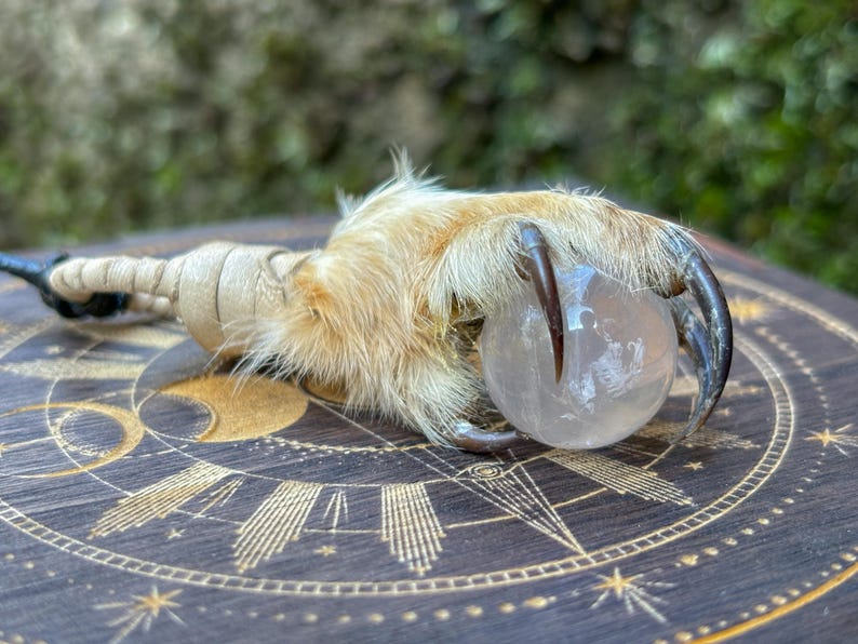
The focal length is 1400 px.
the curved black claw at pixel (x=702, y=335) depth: 19.4 cm.
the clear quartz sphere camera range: 17.9 cm.
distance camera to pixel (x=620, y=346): 17.9 cm.
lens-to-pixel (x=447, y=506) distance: 17.9 cm.
